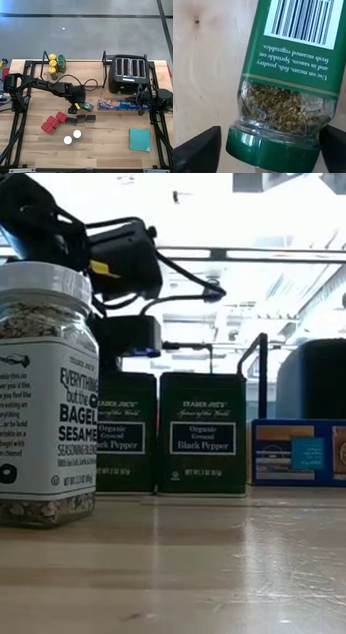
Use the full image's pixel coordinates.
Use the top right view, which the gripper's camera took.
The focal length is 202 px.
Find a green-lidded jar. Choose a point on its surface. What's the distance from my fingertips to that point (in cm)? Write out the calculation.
Where the fingertips would meet: pixel (270, 133), depth ≈ 11.0 cm
Green-lidded jar: pixel (292, 78), depth ≈ 8.2 cm
Forward = object depth − fingertip depth = 8.2 − 11.0 = -2.8 cm
Right of the fingertips ≈ 0.7 cm
Down from the fingertips ≈ -2.7 cm
Straight-line distance = √(forward² + right² + down²) = √((-2.8)² + 0.7² + (-2.7)²) = 4.0 cm
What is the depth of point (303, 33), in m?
0.084
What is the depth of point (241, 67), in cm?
12.5
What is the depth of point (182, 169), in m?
0.061
